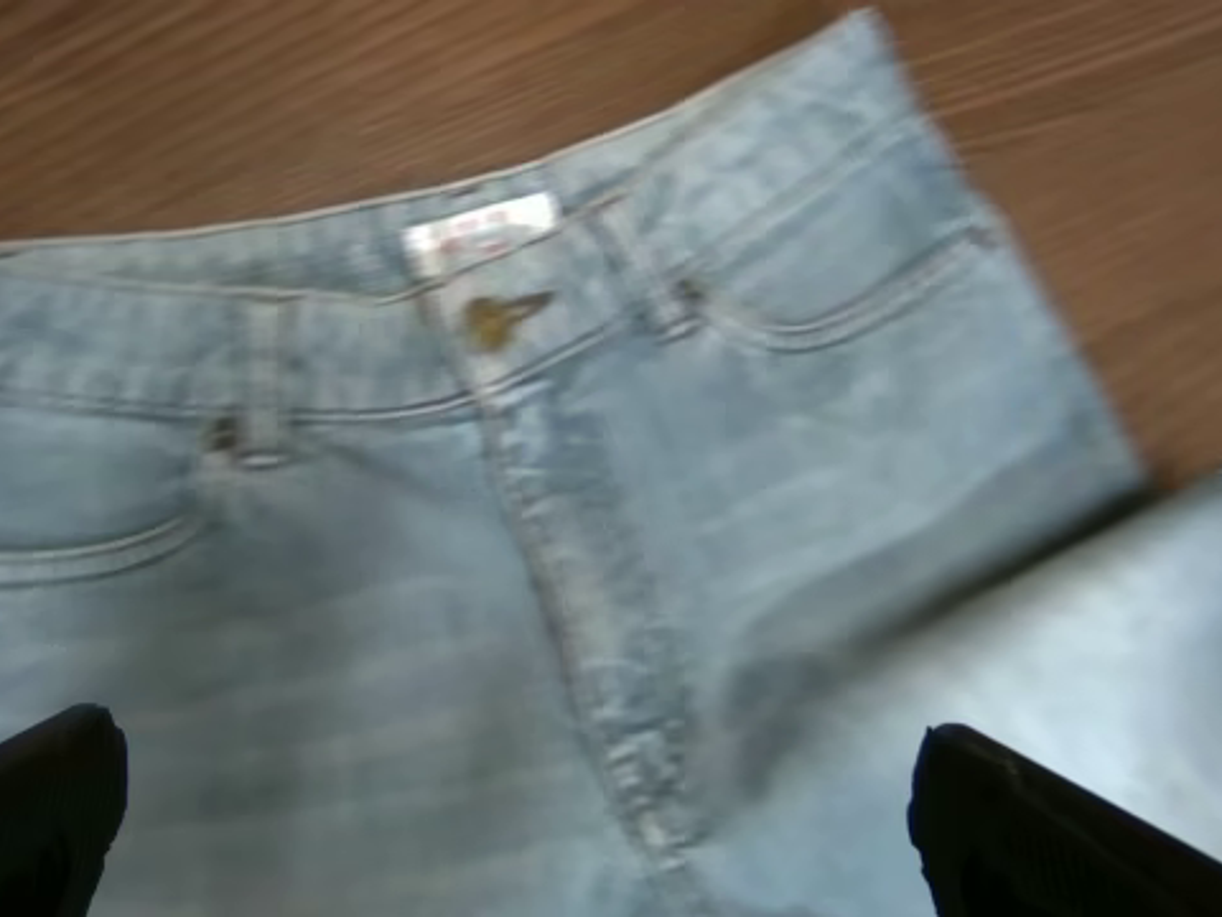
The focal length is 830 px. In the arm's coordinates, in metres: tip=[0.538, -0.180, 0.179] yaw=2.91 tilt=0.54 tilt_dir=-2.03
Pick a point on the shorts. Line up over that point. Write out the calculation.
Shorts: pixel (467, 531)
Spot straight below the gripper: (445, 599)
Gap right in the image ≈ 0.007 m
Gap up in the image ≈ 0.022 m
Image right, in the arm's axes = (cos(yaw), sin(yaw)) = (cos(2.91), sin(2.91)) = (-0.973, 0.230)
Image up, in the arm's axes = (-sin(yaw), cos(yaw)) = (-0.230, -0.973)
Move = gap right * image right + gap up * image up = 0.007 * (-0.973, 0.230) + 0.022 * (-0.230, -0.973) = (-0.012, -0.020) m
Target = tip + move = (0.538, -0.180) + (-0.012, -0.020) = (0.526, -0.200) m
Length of the move = sqrt((-0.012)^2 + (-0.020)^2) = 0.023 m
Lined up before moving (within 0.02 m)? 0.023 >= 0.02, so no
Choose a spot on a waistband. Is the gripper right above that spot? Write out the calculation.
Waistband: pixel (212, 319)
Spot straight below the gripper: (445, 599)
Gap right in the image ≈ -0.078 m
Gap up in the image ≈ 0.091 m
Image right, in the arm's axes = (cos(yaw), sin(yaw)) = (cos(2.91), sin(2.91)) = (-0.973, 0.230)
Image up, in the arm's axes = (-sin(yaw), cos(yaw)) = (-0.230, -0.973)
Move = gap right * image right + gap up * image up = -0.078 * (-0.973, 0.230) + 0.091 * (-0.230, -0.973) = (0.055, -0.106) m
Target = tip + move = (0.538, -0.180) + (0.055, -0.106) = (0.593, -0.286) m
Length of the move = sqrt(0.055^2 + (-0.106)^2) = 0.119 m
Lined up (within 0.02 m)? 0.119 >= 0.02, so no
